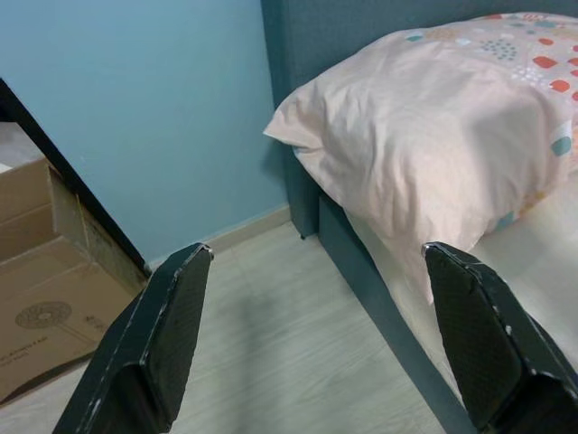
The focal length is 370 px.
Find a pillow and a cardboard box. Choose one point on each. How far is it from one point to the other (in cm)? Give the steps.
Pillow: at (436, 133), depth ≈ 48.1 cm
Cardboard box: at (69, 280), depth ≈ 64.6 cm
Gap in the image plane ≈ 62.7 cm
Depth gap = 64.6 − 48.1 = 16.5 cm
Distance = √(gap in the image plane² + depth gap²) = √(62.7² + 16.5²) = 64.8 cm
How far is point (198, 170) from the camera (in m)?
0.80
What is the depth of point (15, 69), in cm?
52.6
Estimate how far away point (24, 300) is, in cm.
62.6
